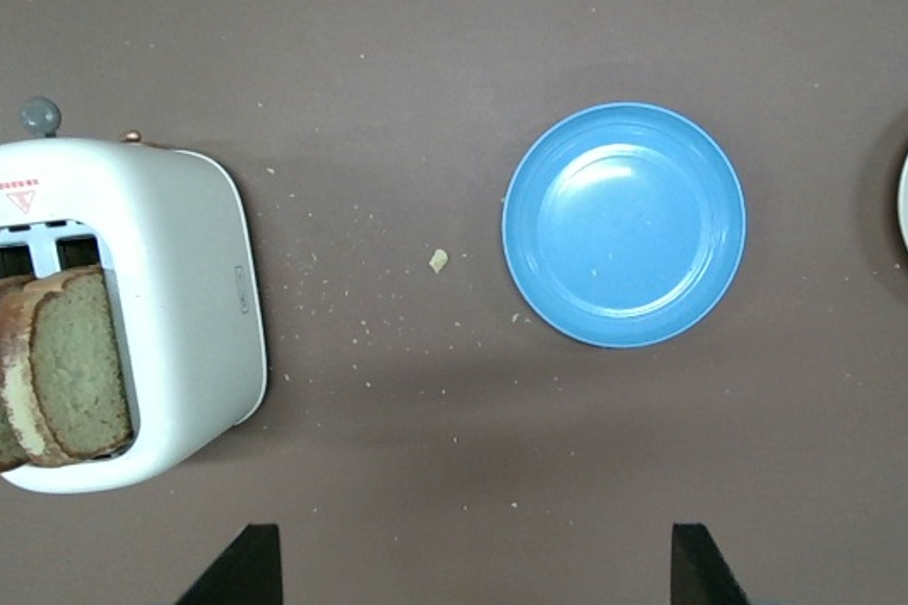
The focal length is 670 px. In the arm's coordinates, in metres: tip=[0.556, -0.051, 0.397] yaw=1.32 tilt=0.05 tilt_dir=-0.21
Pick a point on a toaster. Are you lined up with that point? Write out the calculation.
Toaster: pixel (151, 212)
Where the gripper would land: (507, 296)
Offset right in the image ≈ -0.218 m
Offset up in the image ≈ 0.078 m
Image right, in the arm's axes = (cos(yaw), sin(yaw)) = (cos(1.32), sin(1.32)) = (0.248, 0.969)
Image up, in the arm's axes = (-sin(yaw), cos(yaw)) = (-0.969, 0.248)
Move = offset right · image right + offset up · image up = -0.218 · (0.248, 0.969) + 0.078 · (-0.969, 0.248) = (-0.130, -0.192) m
Target = tip + move = (0.556, -0.051) + (-0.130, -0.192) = (0.426, -0.243) m
Distance to move = √((-0.130)² + (-0.192)²) = 0.232 m
Lined up (within 0.02 m)? 0.232 ≥ 0.02, so no
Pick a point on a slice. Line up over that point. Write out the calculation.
Slice: pixel (57, 356)
Where the gripper would land: (507, 296)
Offset right in the image ≈ -0.242 m
Offset up in the image ≈ 0.002 m
Image right, in the arm's axes = (cos(yaw), sin(yaw)) = (cos(1.32), sin(1.32)) = (0.248, 0.969)
Image up, in the arm's axes = (-sin(yaw), cos(yaw)) = (-0.969, 0.248)
Move = offset right · image right + offset up · image up = -0.242 · (0.248, 0.969) + 0.002 · (-0.969, 0.248) = (-0.062, -0.234) m
Target = tip + move = (0.556, -0.051) + (-0.062, -0.234) = (0.494, -0.285) m
Distance to move = √((-0.062)² + (-0.234)²) = 0.242 m
Already lined up (within 0.02 m)? 0.242 ≥ 0.02, so no
